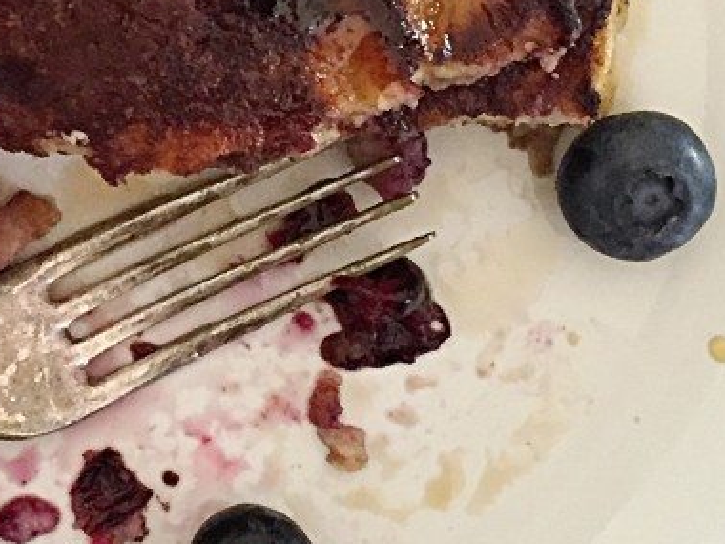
[request] Work out how far the fork tines at (210,283) is from the camera's viewpoint.
[reply] 0.354 m.
[request] Can you tell how far point (159,256) is from the camera?
[reply] 0.354 m.
[request] Give the depth of point (659,138) relative to the camera.
[reply] 0.349 m.
[request] Would point (269,518) be more than 0.8 m from the camera in this shot?
[reply] No.
[request] Any idea how far the fork tines at (210,283) is from point (659,138)?
[reply] 0.063 m.
[request] Quick one: depth of point (636,336)?
[reply] 0.362 m.
[request] I'd like to know the distance between point (269,518) and point (636,336).
[reply] 0.058 m.
